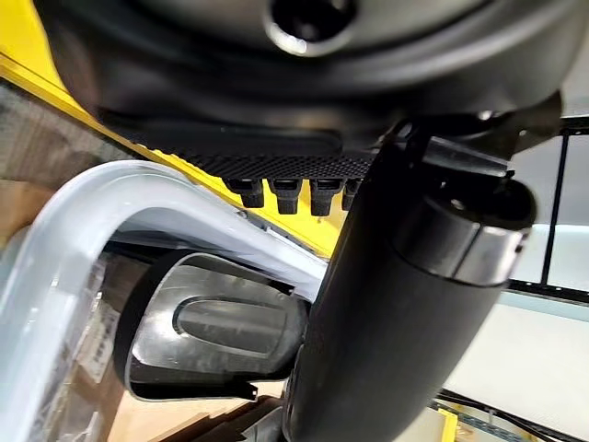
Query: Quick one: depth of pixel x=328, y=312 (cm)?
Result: 7.1 cm.
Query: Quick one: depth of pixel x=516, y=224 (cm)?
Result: 5.0 cm.
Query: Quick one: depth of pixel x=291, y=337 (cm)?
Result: 41.1 cm.
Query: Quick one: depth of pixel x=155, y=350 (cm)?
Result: 26.1 cm.
